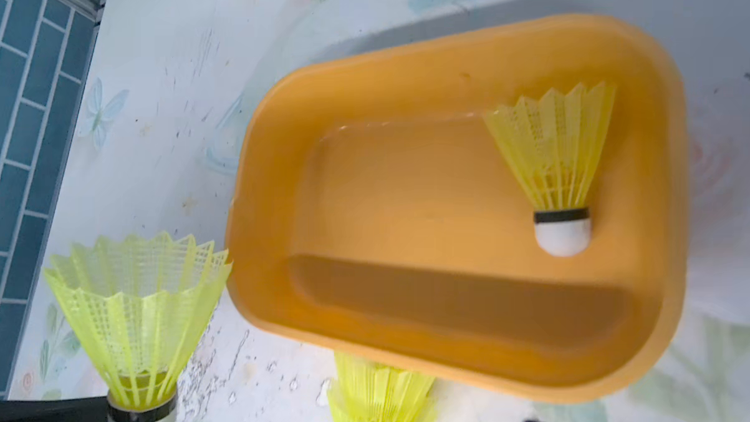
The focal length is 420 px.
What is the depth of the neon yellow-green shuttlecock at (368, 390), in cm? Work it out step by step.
Real span ≈ 4.8 cm
Edge pixels: (338, 382), (423, 405)
Apparent span = sqrt((423 - 338)^2 + (405 - 382)^2) = 88 px
Distance from the camera = focal length * real span / apparent span = 420 * 4.8 / 88 = 22.9 cm
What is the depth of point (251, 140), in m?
0.302
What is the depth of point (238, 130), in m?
0.416
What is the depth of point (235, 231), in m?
0.292
